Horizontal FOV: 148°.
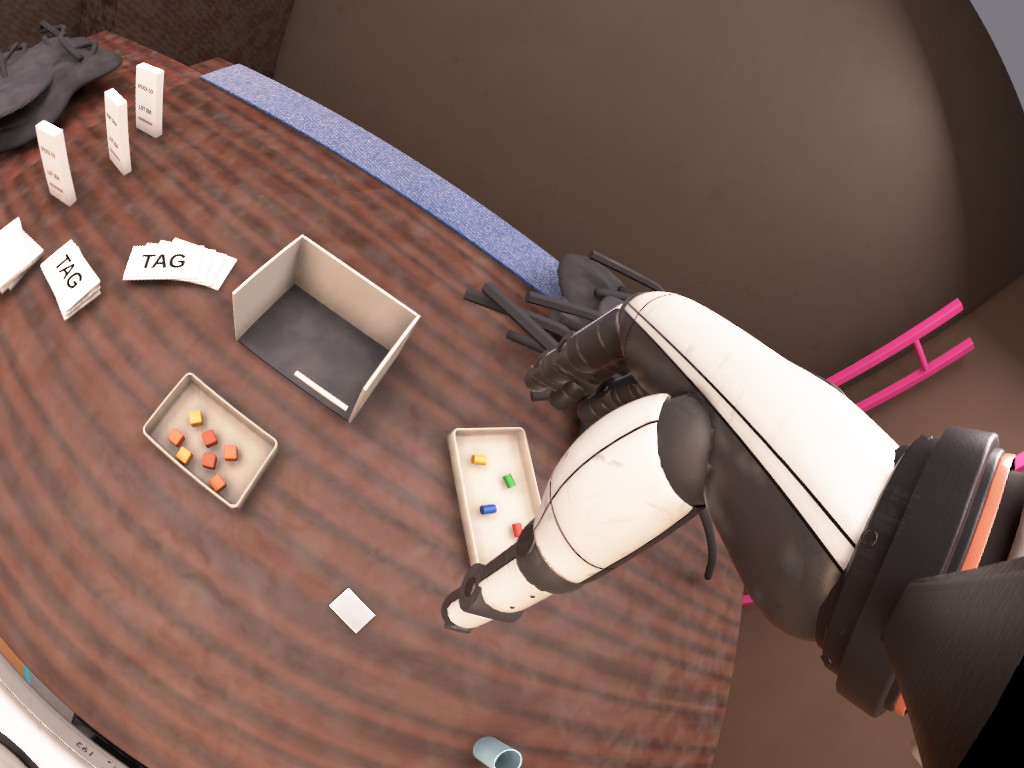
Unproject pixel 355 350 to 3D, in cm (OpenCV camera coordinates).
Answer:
(-20.4, -4.4, 48.9)

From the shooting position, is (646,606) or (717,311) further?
(717,311)

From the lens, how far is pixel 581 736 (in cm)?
39.3

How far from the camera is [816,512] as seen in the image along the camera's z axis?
0.06 meters

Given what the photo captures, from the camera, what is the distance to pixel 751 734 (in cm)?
102.0

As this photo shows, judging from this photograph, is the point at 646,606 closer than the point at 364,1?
Yes

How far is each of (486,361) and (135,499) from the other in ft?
1.68

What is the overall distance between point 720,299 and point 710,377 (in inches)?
73.84

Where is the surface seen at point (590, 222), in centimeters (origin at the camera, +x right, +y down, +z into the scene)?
(34.7, -71.5, 163.7)

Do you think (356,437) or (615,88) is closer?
(356,437)

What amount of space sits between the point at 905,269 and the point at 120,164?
257.4 cm

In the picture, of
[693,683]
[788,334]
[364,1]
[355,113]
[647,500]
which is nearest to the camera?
[647,500]

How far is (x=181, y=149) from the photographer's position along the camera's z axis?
1.469 feet

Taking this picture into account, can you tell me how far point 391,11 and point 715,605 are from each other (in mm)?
2258

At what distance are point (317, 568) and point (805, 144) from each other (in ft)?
6.08

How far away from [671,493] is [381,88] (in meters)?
2.00

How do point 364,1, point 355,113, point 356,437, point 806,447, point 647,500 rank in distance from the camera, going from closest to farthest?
1. point 806,447
2. point 647,500
3. point 356,437
4. point 364,1
5. point 355,113

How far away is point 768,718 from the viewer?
101.8 centimetres

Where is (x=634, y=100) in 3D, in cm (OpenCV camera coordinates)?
(46.1, -106.7, 118.1)

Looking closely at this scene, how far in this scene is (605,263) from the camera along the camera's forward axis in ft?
2.08

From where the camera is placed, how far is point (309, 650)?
12.13 inches

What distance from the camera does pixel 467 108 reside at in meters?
1.40

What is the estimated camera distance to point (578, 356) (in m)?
0.21
